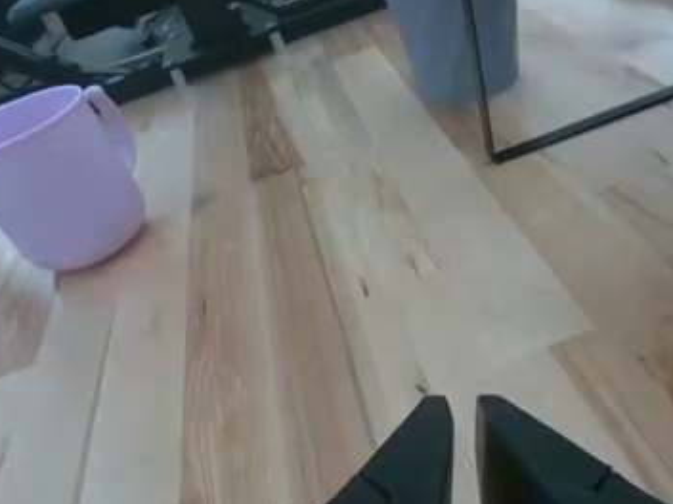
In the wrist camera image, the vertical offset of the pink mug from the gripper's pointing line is 0.015 m up.
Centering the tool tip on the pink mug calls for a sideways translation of 0.212 m to the left.
